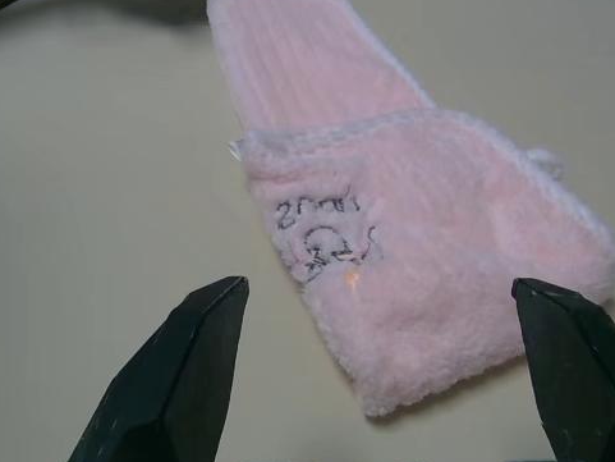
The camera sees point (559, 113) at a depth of 330 millimetres.
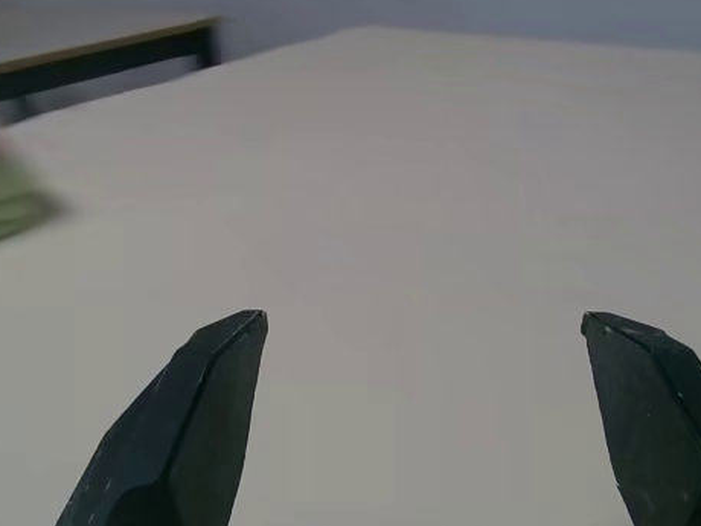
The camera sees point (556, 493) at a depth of 226 millimetres.
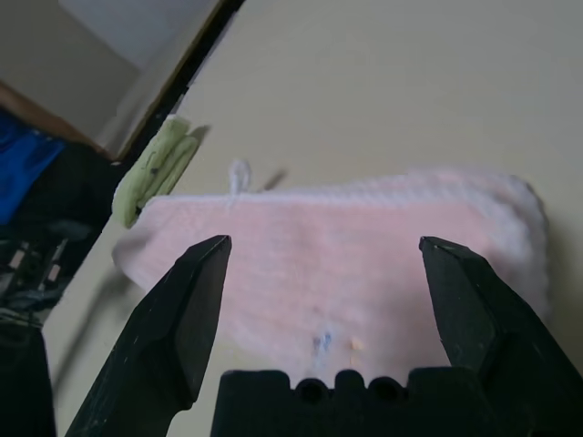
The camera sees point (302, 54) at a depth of 459 millimetres.
